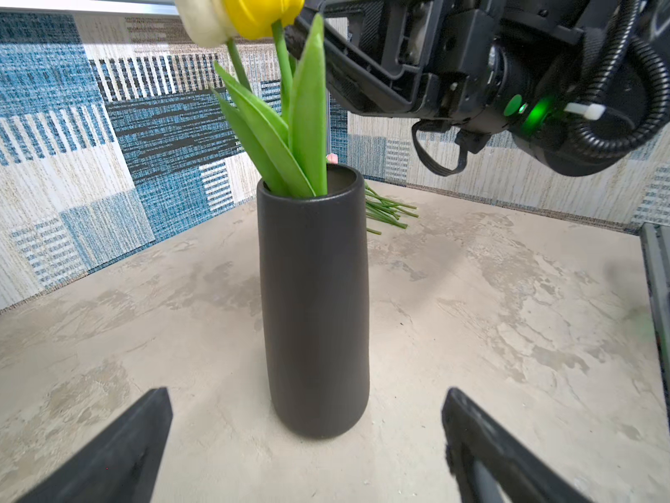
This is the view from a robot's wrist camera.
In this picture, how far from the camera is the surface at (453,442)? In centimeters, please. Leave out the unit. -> 9.9
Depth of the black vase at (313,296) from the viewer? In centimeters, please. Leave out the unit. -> 18.5
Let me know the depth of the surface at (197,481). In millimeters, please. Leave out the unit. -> 230
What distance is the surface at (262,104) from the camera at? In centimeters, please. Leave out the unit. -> 13.6
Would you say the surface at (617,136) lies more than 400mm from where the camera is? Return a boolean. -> False
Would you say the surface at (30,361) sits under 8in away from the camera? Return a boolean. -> False
